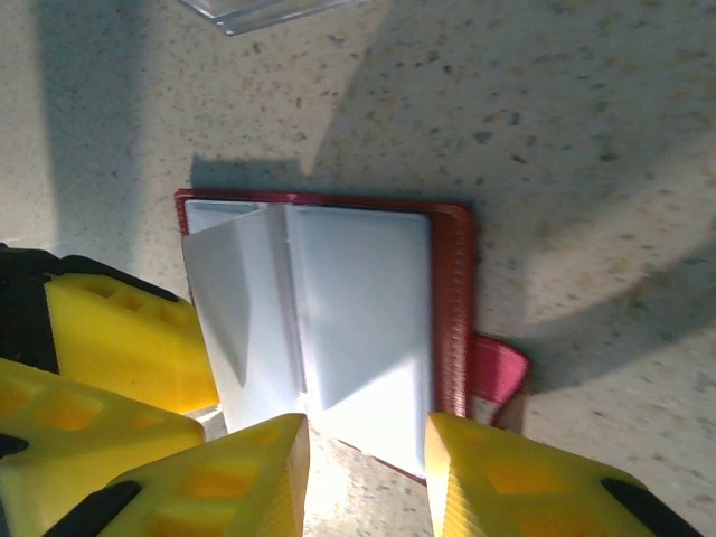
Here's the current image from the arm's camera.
Depth check: which is nearer the camera, the surface at (0,260) or the surface at (314,520)?
Answer: the surface at (0,260)
Let me know the depth of the surface at (689,397). Give it in cm. Roughly is fine.
Answer: around 10 cm
Who's closer to the camera, the surface at (647,72) or the surface at (273,290)?
Answer: the surface at (647,72)
